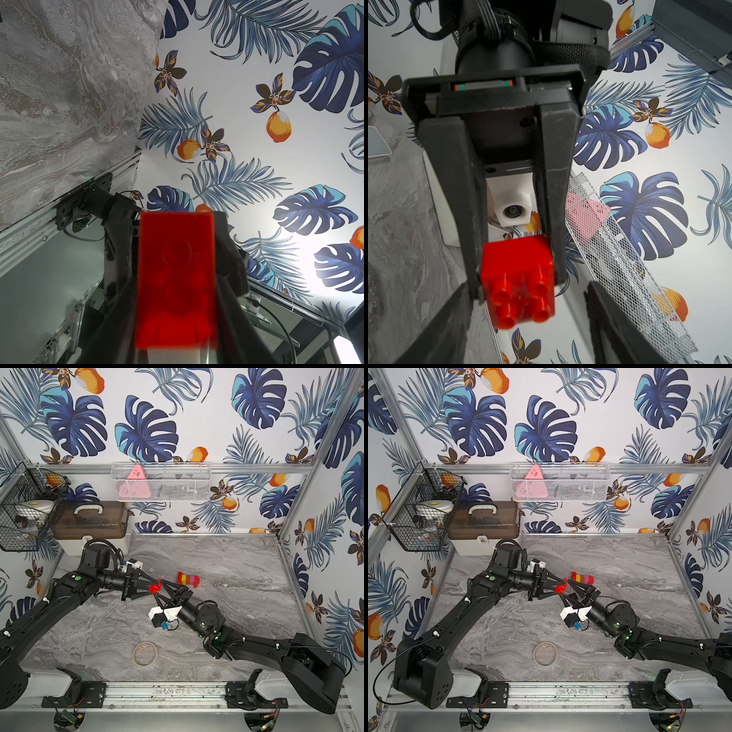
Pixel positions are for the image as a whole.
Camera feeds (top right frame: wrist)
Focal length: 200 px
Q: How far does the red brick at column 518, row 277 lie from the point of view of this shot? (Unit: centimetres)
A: approximately 9.4 cm
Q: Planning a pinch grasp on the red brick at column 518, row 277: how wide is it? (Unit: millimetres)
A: approximately 33 mm
